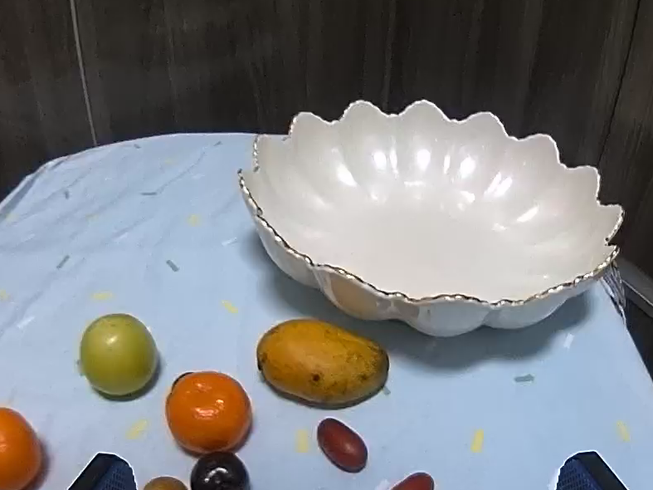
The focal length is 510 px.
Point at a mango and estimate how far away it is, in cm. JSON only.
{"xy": [317, 363], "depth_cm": 27.7}
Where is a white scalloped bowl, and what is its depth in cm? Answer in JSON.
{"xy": [436, 224], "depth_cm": 43.0}
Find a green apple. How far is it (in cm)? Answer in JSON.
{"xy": [119, 355], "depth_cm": 26.9}
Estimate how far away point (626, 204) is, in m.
0.463
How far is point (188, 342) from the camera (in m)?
0.324
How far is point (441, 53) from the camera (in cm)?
62.1
